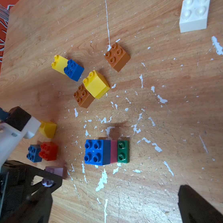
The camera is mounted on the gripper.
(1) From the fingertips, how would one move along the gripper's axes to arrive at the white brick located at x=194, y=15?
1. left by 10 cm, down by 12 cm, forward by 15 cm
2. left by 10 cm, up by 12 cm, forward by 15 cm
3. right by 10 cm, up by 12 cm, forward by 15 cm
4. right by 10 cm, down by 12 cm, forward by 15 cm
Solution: 3.
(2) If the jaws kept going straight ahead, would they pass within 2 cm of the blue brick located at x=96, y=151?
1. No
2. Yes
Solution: 1.
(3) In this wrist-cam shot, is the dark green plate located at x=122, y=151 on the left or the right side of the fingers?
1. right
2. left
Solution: 1.
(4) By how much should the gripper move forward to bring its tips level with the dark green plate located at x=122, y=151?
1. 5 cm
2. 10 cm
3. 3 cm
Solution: 2.
